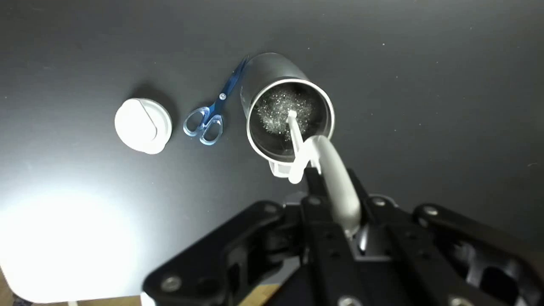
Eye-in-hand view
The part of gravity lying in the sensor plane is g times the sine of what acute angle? 24°
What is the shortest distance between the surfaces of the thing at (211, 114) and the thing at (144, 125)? 21 mm
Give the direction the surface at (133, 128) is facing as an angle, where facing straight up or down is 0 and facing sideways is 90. 3°
